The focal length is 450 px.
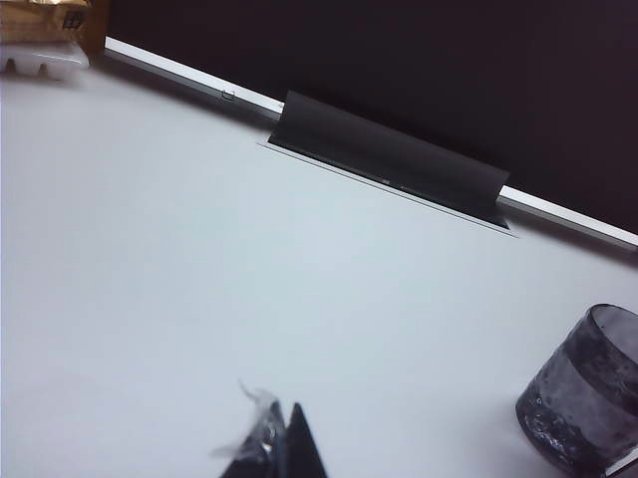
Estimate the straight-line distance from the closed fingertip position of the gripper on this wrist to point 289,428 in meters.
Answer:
0.187

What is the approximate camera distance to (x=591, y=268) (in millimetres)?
647

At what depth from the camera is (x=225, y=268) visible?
0.367 meters

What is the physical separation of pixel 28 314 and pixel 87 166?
193 millimetres

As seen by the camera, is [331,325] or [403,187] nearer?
[331,325]

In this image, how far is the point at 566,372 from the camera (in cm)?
30.7

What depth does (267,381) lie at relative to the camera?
28.8 centimetres

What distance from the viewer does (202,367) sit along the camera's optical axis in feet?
0.920

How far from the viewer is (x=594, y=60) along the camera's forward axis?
645 mm

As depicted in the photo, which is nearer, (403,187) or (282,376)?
(282,376)

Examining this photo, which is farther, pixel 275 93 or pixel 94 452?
pixel 275 93

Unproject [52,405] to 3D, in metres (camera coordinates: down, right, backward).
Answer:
(0.084, -0.139, -0.230)

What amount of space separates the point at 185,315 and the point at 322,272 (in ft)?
0.452

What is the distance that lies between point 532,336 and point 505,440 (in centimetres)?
15.4

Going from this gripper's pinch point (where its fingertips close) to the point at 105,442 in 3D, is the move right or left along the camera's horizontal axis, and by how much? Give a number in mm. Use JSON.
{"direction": "left", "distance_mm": 100}

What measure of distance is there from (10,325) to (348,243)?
0.297 meters

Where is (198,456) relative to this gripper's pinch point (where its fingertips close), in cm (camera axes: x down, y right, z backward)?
(7.4, -5.7, -13.9)

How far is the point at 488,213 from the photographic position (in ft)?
2.253

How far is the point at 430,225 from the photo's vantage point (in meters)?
0.581

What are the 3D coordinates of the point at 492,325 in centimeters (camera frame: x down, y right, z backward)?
(8.2, 15.9, -43.6)

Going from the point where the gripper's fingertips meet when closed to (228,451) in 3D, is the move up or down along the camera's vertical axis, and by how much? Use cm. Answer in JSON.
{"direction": "down", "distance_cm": 7.5}

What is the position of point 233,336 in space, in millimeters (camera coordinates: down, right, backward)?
(66, -64, -310)

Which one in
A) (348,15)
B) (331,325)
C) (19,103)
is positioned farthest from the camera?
(348,15)

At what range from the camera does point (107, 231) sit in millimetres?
356

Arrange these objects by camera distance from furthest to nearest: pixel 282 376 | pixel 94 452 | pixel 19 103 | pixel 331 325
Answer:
pixel 19 103
pixel 331 325
pixel 282 376
pixel 94 452

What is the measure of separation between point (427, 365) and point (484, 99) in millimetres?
484
